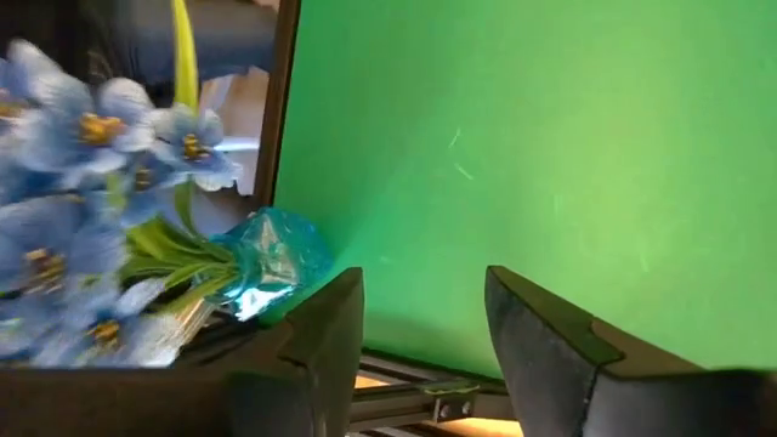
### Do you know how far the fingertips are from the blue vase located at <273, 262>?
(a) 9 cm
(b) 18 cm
b

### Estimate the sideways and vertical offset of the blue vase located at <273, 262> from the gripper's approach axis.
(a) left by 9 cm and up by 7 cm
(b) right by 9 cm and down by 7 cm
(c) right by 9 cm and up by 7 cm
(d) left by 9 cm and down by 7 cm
d

